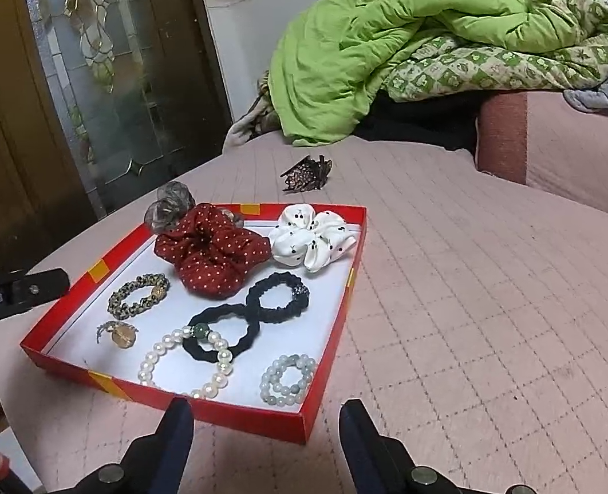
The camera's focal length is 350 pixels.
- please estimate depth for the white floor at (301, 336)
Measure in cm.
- 24.8 cm.
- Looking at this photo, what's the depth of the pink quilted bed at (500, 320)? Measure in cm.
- 25.3 cm.
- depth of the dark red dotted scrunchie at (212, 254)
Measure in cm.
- 30.9 cm.
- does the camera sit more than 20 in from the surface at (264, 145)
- Yes.
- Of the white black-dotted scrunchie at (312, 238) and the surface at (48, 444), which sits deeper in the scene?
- The white black-dotted scrunchie at (312, 238).
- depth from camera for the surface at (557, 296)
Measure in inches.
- 10.6 in.
